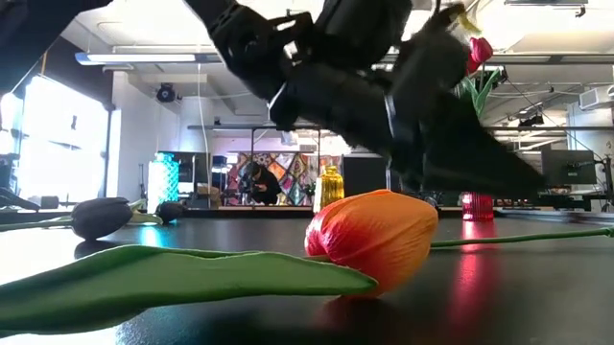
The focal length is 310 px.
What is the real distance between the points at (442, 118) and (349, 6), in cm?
13.9
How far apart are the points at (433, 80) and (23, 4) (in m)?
0.437
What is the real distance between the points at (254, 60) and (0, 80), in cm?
32.3
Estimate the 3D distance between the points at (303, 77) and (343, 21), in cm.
5.9
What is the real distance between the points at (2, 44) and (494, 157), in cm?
49.3
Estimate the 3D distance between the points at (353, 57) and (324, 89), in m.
0.046
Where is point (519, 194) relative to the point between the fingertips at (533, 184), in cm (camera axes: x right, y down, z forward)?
-0.1, 0.8, 1.3
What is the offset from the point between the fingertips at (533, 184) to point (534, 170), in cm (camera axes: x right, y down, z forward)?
-1.0, -1.0, -1.5
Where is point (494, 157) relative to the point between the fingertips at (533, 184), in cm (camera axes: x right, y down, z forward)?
-3.4, -1.8, -1.1
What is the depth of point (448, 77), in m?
0.265
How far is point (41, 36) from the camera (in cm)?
36.3
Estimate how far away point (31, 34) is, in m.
0.353
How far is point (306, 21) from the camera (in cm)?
26.6
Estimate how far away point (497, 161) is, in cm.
20.7
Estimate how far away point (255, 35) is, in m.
0.273
